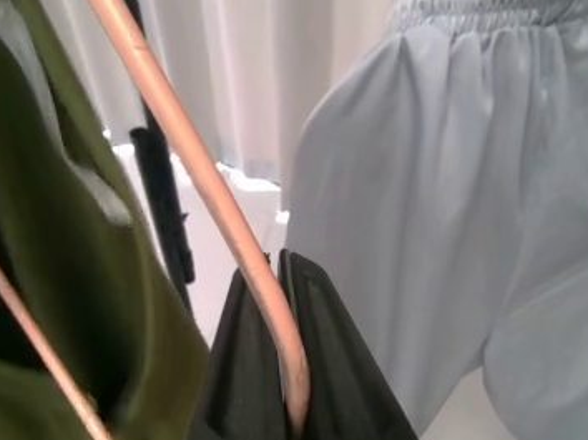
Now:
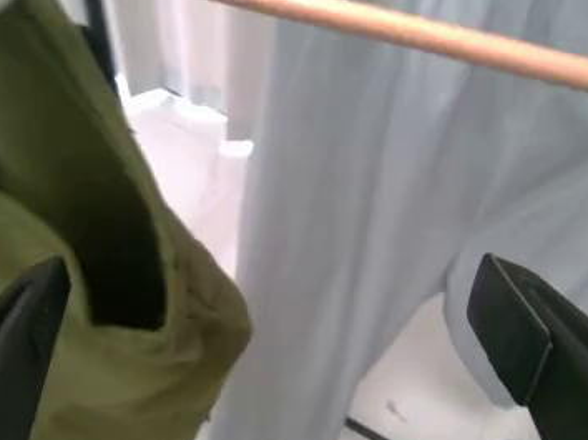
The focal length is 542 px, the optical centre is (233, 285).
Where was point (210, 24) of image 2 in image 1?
[262, 105]
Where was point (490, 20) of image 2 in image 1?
[485, 137]
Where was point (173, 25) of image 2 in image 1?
[229, 107]
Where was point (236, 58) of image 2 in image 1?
[287, 136]
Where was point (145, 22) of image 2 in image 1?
[203, 105]
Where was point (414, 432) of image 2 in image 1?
out of view
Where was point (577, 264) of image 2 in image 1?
out of view
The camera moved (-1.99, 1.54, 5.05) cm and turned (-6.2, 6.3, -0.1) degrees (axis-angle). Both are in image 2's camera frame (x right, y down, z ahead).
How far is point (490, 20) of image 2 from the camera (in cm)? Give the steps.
In image 1: (485, 137)
Lens distortion: small
Without the rotation = (485, 137) rotated by (6.2, -6.3, 0.1) degrees = (423, 80)
Parallax in x = 423 - 490 = -67 px
Pixels from centre = 423 - 233 = 190 px
Depth = (focal length · move right - pixels from centre · move ahead) / parallax = (542 · (-1.99) - 190 · 5.05) / (-67) = (-1078.58 - 959.5) / (-67) = -2038.08 / (-67) = 30.4 cm
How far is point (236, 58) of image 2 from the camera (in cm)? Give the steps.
In image 1: (287, 136)
Lens distortion: small
Without the rotation = (287, 136) rotated by (6.2, -6.3, 0.1) degrees = (228, 72)
Parallax in y = 72 - 58 = 14 px
Pixels from centre = 72 - 285 = -213 px
Depth = (focal length · move down - pixels from centre · move ahead) / parallax = (542 · 1.54 - (-213) · 5.05) / 14 = (834.68 - (-1075.65)) / 14 = 1910.33 / 14 = 136.5 cm
